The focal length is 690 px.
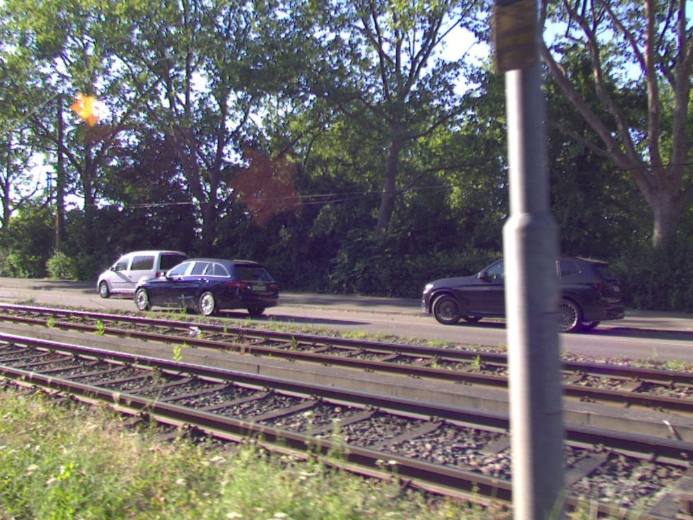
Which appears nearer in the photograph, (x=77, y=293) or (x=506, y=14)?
(x=506, y=14)

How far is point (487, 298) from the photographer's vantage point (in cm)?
1599

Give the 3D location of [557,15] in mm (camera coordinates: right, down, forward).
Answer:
(621, -699, 2009)

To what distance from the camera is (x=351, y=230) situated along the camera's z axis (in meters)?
28.1

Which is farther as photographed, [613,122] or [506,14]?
[613,122]

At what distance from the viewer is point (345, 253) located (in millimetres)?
26762

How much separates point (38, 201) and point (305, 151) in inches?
888

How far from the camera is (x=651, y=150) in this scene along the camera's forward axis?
19.3m

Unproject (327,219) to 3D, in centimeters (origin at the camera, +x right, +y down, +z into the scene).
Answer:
(-72, -149, 2608)

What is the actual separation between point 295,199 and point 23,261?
2356 centimetres

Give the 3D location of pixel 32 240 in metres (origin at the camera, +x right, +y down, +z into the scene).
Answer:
(-20.60, -1.24, 45.26)

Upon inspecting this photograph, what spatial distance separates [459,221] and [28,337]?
60.9 ft

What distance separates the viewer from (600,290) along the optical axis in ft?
47.4

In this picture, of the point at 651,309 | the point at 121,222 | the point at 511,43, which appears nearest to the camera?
the point at 511,43

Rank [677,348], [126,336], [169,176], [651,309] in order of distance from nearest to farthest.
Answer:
[126,336] < [677,348] < [651,309] < [169,176]

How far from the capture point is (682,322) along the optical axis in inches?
686

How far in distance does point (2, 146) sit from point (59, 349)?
31.0 meters

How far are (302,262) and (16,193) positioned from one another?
1063 inches

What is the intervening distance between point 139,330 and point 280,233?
16.5 meters

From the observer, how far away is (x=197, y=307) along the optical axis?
1742 cm

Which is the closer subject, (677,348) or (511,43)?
(511,43)

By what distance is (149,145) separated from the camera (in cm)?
3593

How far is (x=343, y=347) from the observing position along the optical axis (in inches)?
415
